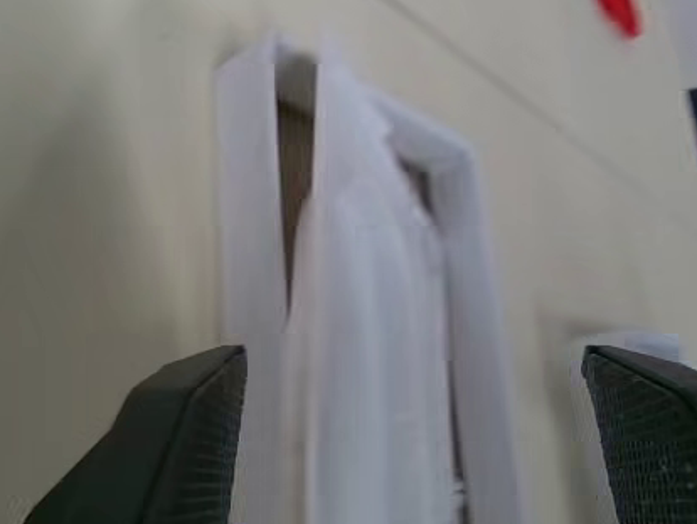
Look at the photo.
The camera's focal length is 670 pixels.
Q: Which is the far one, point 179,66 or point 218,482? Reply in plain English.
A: Of the two, point 179,66 and point 218,482, the farther is point 179,66.
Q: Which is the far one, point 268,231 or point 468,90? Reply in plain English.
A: Of the two, point 268,231 and point 468,90, the farther is point 468,90.
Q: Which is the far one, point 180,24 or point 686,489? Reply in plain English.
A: Of the two, point 180,24 and point 686,489, the farther is point 180,24.
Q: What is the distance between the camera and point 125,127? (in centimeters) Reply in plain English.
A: Looking through the camera, point 125,127 is about 14.7 cm away.
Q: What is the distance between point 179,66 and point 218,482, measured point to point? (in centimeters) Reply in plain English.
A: Measured in 3D, the distance from point 179,66 to point 218,482 is 11.3 cm.
